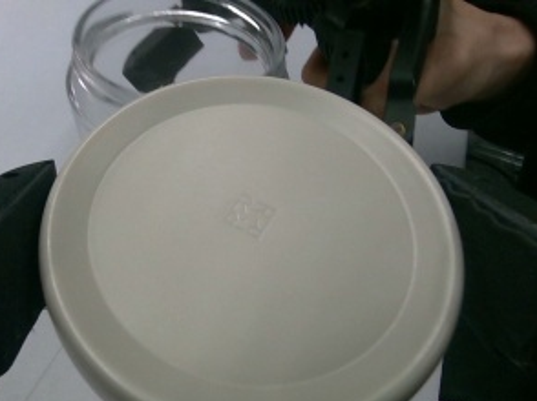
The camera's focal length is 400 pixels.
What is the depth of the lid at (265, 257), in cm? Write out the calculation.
Actual size ≈ 7.5 cm
Endpoints: (41, 257), (461, 257)
Size in the image = 461 − 41 = 420 px
Distance = focal length × actual size ÷ size in the image = 400 × 7.5 ÷ 420 = 7.1 cm
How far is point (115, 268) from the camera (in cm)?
7.1
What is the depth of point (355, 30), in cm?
16.1
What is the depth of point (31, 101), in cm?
34.0
